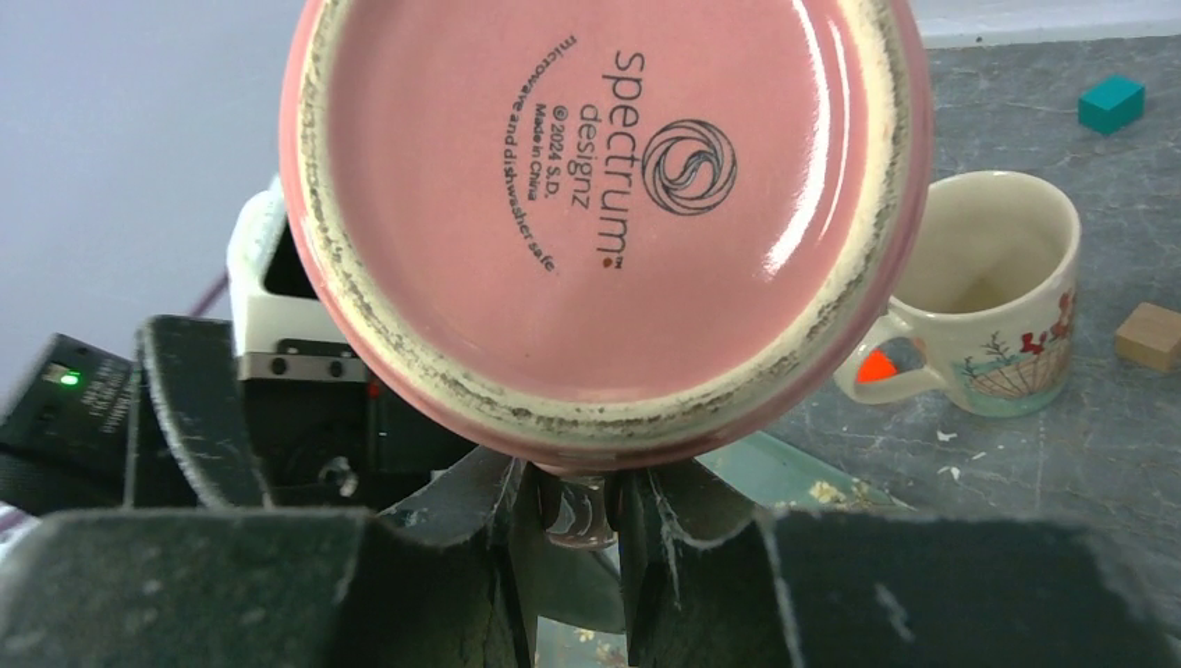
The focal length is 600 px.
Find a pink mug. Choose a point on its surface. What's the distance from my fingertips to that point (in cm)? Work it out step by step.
Where the fingertips would meet: at (581, 404), depth ≈ 15.0 cm
Pink mug: at (605, 184), depth ≈ 7.4 cm
Ahead = object depth − fingertip depth = 7.4 − 15.0 = -7.6 cm
Right of the fingertips ≈ 0.4 cm
Down from the fingertips ≈ -3.5 cm
Straight-line distance = √(ahead² + right² + down²) = √((-7.6)² + 0.4² + (-3.5)²) = 8.4 cm
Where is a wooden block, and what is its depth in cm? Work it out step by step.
Position in the image: (1149, 330)
Opposite edges: (1141, 363), (1159, 307)
Apparent span = √((1159 − 1141)² + (363 − 307)²) = 59 px
Actual span ≈ 3.2 cm
Depth = focal length × actual span ÷ apparent span = 600 × 3.2 ÷ 59 = 32.5 cm
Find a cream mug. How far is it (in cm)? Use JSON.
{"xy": [982, 288], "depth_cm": 38.0}
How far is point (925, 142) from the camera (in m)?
0.071
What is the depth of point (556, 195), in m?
0.074
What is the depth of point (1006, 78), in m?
0.505
